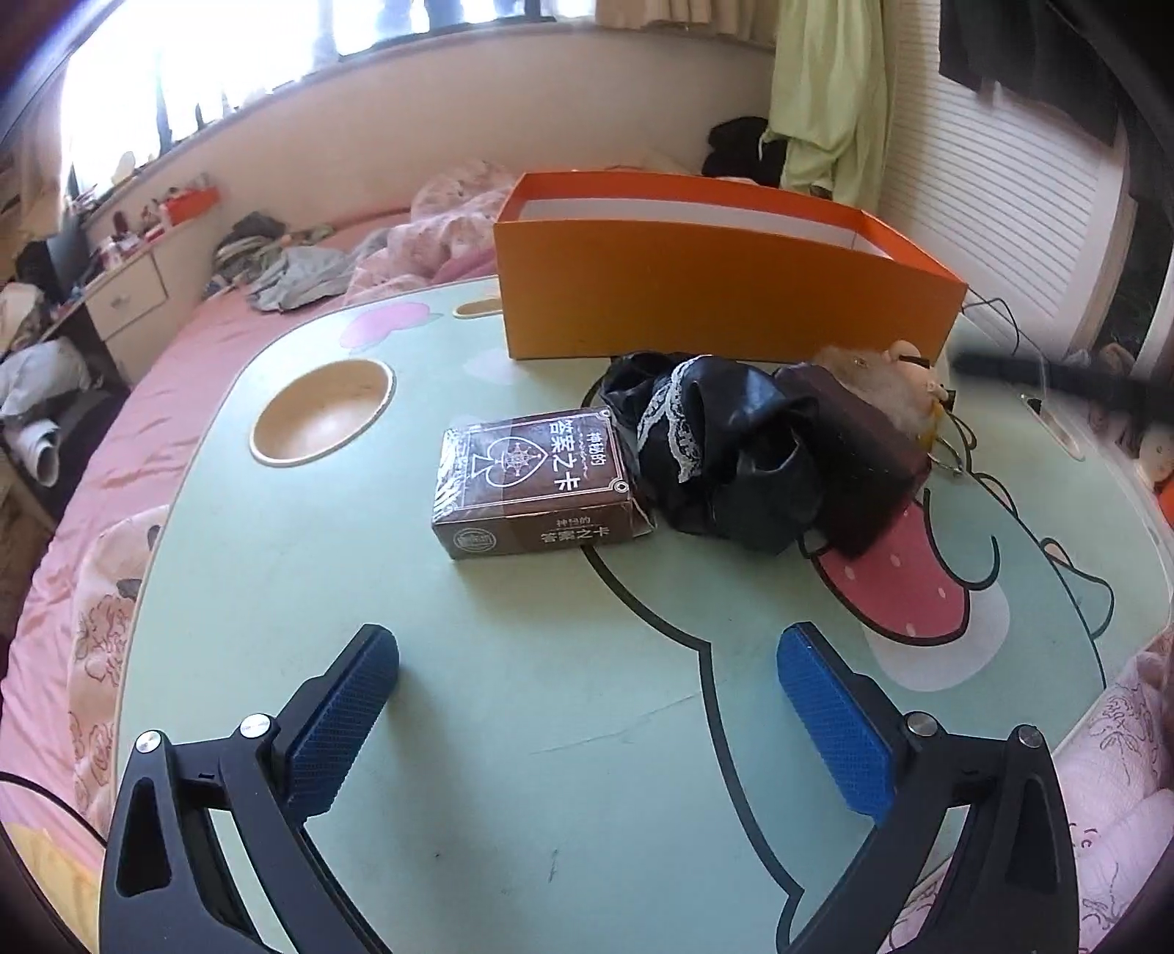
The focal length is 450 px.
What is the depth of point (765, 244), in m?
0.149
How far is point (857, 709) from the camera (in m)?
0.067
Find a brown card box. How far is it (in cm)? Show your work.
Pixel: (544, 481)
Endpoints: (436, 495), (625, 472)
Size in the image = √((625 - 436)² + (495 - 472)²) = 190 px
True size ≈ 5.3 cm
Depth = focal length × true size / size in the image = 450 × 5.3 / 190 = 12.6 cm
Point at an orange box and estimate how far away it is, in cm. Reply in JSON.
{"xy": [609, 263], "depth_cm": 15.9}
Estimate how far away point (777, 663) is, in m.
0.108
